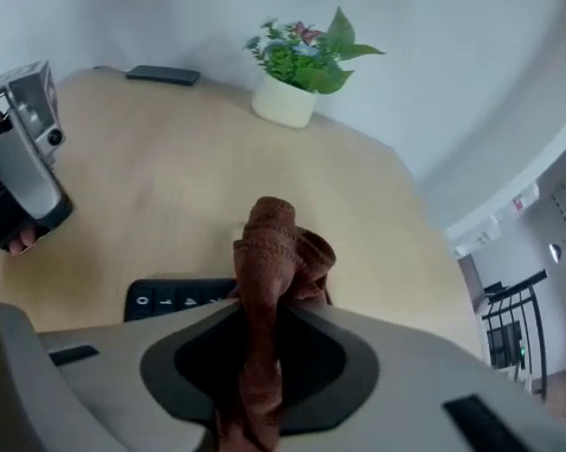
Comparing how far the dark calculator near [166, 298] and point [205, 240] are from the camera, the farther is point [205, 240].
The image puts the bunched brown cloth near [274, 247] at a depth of 103 millimeters.
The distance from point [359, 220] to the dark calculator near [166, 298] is 263 millimeters.
